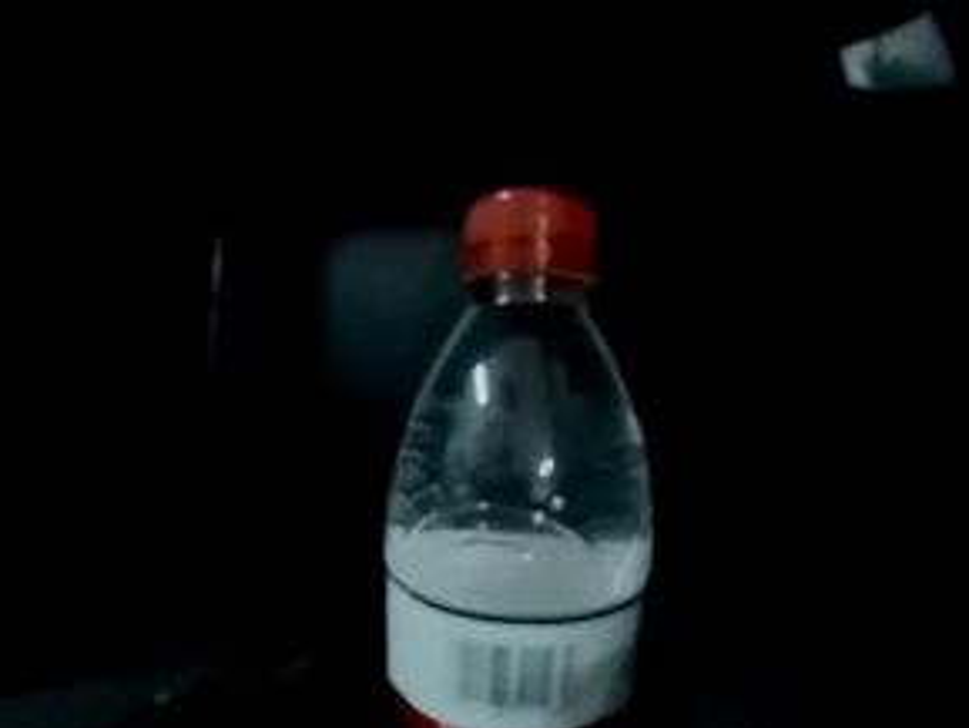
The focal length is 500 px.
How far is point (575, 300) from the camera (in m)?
0.10
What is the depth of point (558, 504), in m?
0.07
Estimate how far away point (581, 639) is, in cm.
7.1
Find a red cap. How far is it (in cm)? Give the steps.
Pixel: (518, 226)
Edge pixels: (464, 234), (595, 234)
Size in the image = 595 − 464 = 131 px
Real size ≈ 2.9 cm
Distance from the camera = focal length × real size ÷ size in the image = 500 × 2.9 ÷ 131 = 11.1 cm
